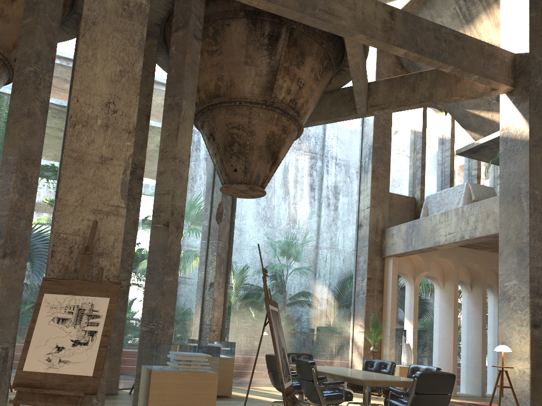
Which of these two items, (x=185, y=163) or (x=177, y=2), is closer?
(x=185, y=163)

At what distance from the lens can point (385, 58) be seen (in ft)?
44.1

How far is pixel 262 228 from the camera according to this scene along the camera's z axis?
53.0 meters

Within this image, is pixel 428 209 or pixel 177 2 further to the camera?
pixel 428 209

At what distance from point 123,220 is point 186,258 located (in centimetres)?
3914

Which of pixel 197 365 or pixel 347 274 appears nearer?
pixel 197 365

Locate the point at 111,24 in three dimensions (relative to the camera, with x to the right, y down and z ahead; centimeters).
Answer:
(-161, -178, 518)

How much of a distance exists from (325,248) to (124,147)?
5123cm

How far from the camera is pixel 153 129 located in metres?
45.5

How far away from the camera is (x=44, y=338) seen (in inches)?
152

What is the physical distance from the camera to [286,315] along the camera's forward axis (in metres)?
48.3

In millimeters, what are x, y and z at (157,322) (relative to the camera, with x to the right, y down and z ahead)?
(-1456, 1528, 6028)

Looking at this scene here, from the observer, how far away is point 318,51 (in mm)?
8391

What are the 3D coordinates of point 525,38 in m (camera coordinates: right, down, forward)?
(4.35, -2.79, 8.73)

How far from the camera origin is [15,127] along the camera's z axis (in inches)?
237

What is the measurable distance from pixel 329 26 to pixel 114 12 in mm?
3370

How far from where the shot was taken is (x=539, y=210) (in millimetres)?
7912

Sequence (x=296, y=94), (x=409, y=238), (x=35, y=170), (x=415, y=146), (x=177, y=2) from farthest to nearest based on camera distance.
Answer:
(x=415, y=146), (x=409, y=238), (x=296, y=94), (x=177, y=2), (x=35, y=170)

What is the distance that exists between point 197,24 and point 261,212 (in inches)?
1790

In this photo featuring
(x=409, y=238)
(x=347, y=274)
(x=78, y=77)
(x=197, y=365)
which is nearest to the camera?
(x=78, y=77)

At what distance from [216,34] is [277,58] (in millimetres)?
1026

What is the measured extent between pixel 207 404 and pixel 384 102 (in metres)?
6.97

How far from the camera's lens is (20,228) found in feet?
18.9
